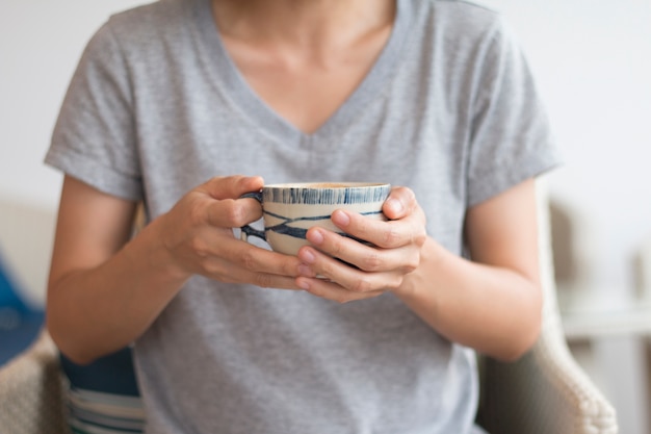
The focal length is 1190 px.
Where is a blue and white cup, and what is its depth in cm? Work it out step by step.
Pixel: (311, 209)
Endpoints: (241, 228), (390, 189)
Size in pixels = √((390 - 241)² + (228 - 189)²) = 154 px
Real size ≈ 12.0 cm
Distance from the camera = focal length × real size / size in pixels = 1190 × 12.0 / 154 = 92.7 cm
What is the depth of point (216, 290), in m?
1.205
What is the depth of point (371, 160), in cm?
119.0
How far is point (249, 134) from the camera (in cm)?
119.8
